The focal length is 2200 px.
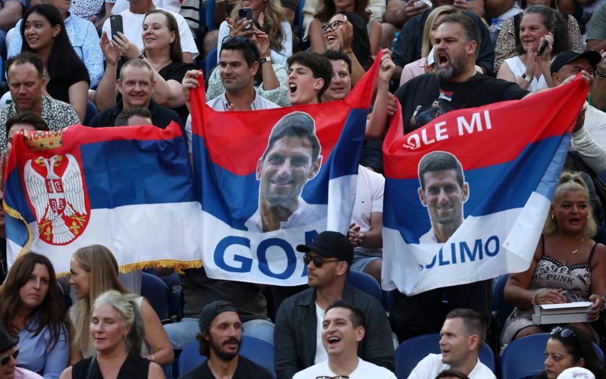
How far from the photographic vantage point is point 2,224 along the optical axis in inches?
643

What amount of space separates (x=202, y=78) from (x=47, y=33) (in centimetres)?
440

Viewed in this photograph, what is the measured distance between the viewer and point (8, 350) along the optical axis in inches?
492

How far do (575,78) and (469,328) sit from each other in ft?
6.63

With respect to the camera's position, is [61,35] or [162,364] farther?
[61,35]

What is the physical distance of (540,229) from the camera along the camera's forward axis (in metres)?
14.1

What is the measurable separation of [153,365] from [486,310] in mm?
2682

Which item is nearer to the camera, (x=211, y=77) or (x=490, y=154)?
(x=490, y=154)

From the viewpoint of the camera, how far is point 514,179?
14.5 meters

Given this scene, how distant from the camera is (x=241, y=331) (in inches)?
529

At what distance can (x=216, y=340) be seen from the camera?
13227 millimetres

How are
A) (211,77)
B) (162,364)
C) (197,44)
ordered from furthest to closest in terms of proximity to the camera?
(197,44) → (211,77) → (162,364)

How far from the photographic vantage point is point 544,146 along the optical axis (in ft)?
47.3

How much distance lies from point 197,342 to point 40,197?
1991 millimetres

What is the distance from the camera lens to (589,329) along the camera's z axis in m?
14.7

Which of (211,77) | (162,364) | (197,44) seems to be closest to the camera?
(162,364)

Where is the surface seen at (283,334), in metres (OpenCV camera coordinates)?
(-0.12, 0.91, 13.81)

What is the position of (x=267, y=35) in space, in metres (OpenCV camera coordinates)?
(-0.32, -1.36, 19.47)

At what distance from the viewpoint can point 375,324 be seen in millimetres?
13656

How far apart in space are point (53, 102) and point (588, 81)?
5.39 meters

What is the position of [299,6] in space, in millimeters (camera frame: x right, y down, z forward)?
(-38, -1987, 23797)

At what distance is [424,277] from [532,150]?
43.4 inches

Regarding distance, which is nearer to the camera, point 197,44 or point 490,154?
point 490,154
